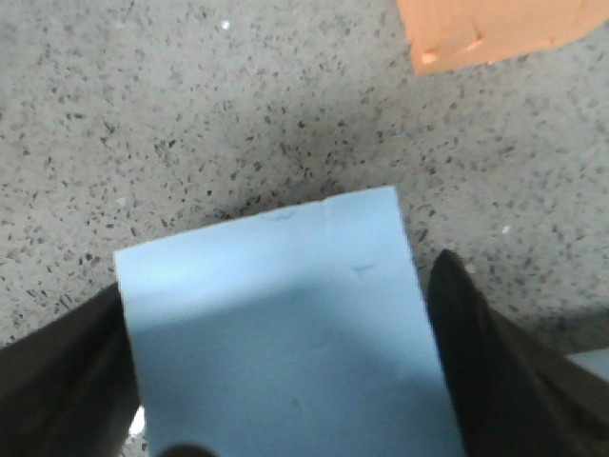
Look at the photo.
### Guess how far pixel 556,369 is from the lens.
It's 3.0 inches away.

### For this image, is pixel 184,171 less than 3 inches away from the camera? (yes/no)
no

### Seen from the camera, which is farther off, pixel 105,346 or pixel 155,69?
Pixel 155,69, it's more distant.

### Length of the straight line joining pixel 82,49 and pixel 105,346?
It comes to 4.7 inches.

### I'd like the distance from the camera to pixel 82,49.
The camera is 6.4 inches from pixel 82,49.

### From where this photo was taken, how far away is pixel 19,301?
Roughly 6.0 inches.

